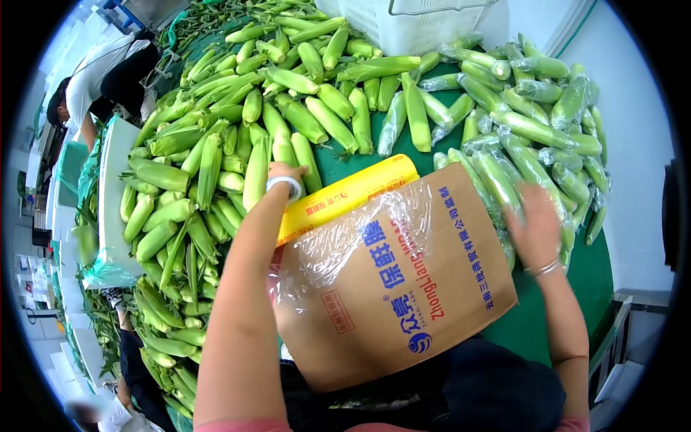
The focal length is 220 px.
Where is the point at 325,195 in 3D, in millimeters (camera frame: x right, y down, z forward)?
(-38, -45, 470)

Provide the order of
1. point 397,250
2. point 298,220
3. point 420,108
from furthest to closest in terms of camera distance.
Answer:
1. point 420,108
2. point 298,220
3. point 397,250

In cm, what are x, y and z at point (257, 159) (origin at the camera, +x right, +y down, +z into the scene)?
(-21.6, -14.2, 51.4)

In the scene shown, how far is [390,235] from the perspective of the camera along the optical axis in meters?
0.348

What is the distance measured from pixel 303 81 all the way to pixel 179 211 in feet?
1.634

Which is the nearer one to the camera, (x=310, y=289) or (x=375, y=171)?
(x=310, y=289)

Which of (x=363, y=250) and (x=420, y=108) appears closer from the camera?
(x=363, y=250)

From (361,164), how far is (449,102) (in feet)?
1.215

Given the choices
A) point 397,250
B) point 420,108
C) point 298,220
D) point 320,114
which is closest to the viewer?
point 397,250

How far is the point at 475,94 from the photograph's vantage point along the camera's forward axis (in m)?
0.472

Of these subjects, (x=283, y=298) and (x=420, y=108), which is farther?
(x=420, y=108)

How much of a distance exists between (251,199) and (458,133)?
0.600 metres

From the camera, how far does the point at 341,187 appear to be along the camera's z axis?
1.558 ft

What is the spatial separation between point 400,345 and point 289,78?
0.708m

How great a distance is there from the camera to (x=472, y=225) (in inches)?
13.09

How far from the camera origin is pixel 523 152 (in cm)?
34.7

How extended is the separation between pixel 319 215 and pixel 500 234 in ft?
1.290

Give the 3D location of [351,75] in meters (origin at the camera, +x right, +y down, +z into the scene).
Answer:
(0.025, -0.398, 0.537)

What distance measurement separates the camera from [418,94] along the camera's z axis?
19.86 inches

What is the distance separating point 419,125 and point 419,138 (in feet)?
0.113

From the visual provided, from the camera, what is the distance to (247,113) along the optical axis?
0.552 m

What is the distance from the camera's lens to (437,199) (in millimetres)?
347

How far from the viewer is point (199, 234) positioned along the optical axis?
51.2 centimetres
